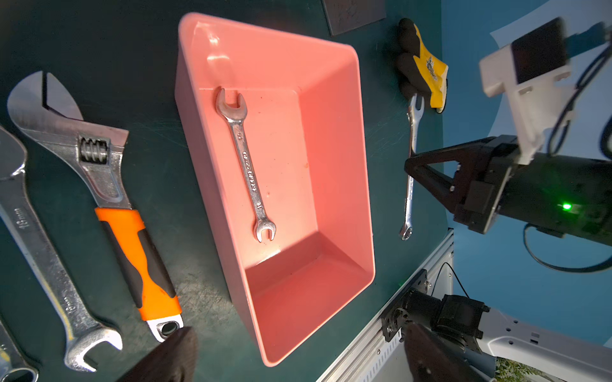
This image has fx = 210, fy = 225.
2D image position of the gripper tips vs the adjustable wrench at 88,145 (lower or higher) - Lower
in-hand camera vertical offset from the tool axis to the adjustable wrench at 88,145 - Up 5.3 cm
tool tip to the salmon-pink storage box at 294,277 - 18.8 cm
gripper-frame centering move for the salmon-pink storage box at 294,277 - Left 1.1 cm, then down 12.3 cm
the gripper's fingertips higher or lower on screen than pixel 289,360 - Higher
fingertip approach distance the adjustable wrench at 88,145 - 8.5 cm
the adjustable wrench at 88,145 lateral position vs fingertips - Left 14.8 cm
